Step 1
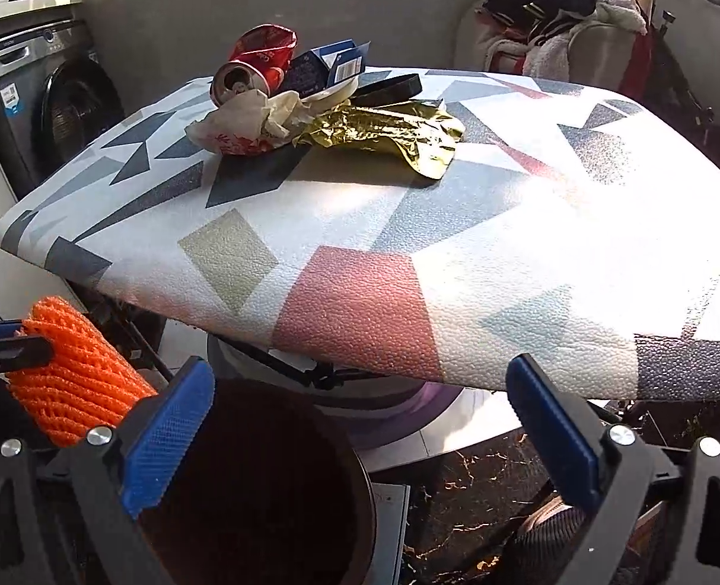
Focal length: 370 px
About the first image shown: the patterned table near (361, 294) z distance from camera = 7.2 inches
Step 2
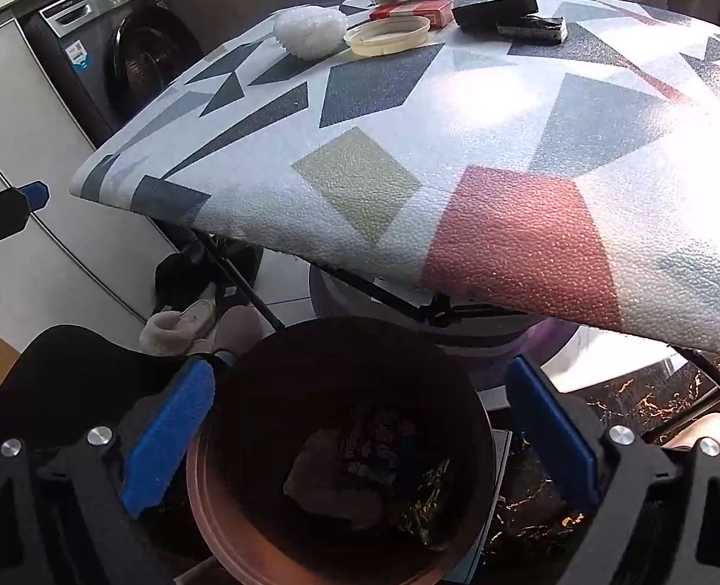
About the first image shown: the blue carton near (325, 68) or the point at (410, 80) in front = The blue carton near (325, 68)
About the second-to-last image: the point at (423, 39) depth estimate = 42.8 inches
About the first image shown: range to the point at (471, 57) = 40.3 inches
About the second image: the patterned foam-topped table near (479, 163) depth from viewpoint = 6.6 inches
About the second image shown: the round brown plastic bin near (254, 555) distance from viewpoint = 9.9 inches
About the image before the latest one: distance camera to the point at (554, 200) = 8.9 inches
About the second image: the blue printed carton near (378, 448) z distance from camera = 15.5 inches
